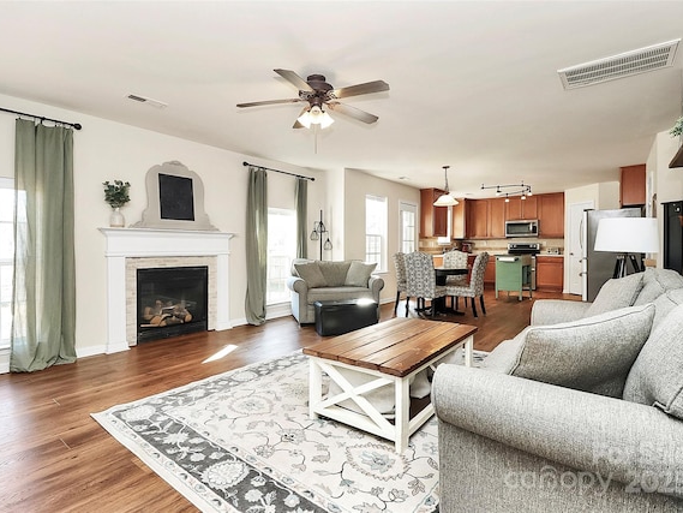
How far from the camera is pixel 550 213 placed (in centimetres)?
924

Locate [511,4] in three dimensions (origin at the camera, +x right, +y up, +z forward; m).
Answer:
(0.95, 1.41, 2.06)

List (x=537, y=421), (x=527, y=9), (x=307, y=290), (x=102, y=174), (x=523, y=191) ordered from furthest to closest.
1. (x=523, y=191)
2. (x=307, y=290)
3. (x=102, y=174)
4. (x=527, y=9)
5. (x=537, y=421)

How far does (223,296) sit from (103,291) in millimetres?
1481

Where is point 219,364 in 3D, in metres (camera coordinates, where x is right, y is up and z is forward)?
(-1.19, -1.05, 3.50)

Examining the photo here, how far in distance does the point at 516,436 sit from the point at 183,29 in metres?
2.76

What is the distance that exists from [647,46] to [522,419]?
2808mm

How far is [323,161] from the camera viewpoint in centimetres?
587

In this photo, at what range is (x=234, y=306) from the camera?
524 centimetres

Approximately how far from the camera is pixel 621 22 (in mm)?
2241

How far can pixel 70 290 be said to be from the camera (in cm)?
357

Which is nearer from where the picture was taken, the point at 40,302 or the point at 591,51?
the point at 591,51

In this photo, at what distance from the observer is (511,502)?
126 centimetres

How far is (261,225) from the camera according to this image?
5.44 metres

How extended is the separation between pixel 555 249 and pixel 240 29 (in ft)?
30.6

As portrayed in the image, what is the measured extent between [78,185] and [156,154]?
3.11 ft

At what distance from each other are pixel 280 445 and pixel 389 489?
2.25 ft

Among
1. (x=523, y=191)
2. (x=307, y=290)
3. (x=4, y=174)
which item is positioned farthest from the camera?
(x=523, y=191)

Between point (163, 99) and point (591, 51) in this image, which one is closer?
point (591, 51)

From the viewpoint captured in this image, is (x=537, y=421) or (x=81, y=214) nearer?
(x=537, y=421)

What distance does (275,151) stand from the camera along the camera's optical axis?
5258 mm

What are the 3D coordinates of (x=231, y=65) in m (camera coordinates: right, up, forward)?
(-0.83, 1.44, 2.72)

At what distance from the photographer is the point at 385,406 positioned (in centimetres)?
220
